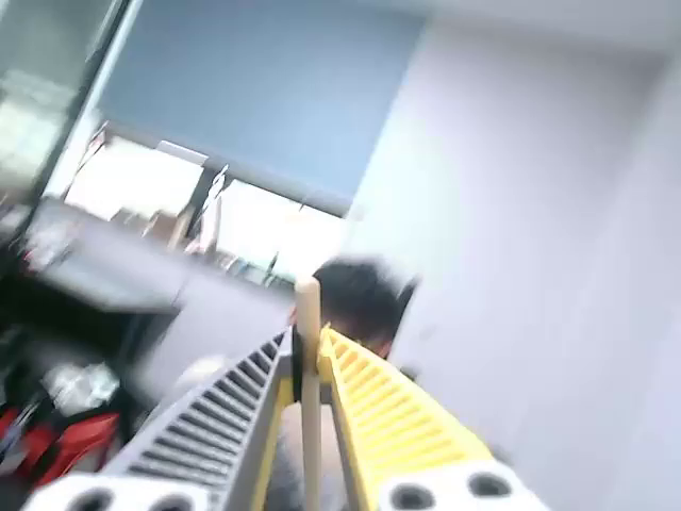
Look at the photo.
<question>From the camera, how far is the point at x=26, y=181, in cm? Return JSON.</question>
<answer>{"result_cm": 224}</answer>
<question>80 cm — is the point at x=611, y=277 closer than that to the camera? Return JSON.</question>
<answer>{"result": false}</answer>
<question>For this image, determine the depth of the point at x=46, y=119. (in cm) Return JSON.</question>
<answer>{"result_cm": 224}</answer>
<question>I wonder if the point at x=527, y=29 is further away from the camera than the point at x=98, y=78. Return JSON.</question>
<answer>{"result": false}</answer>
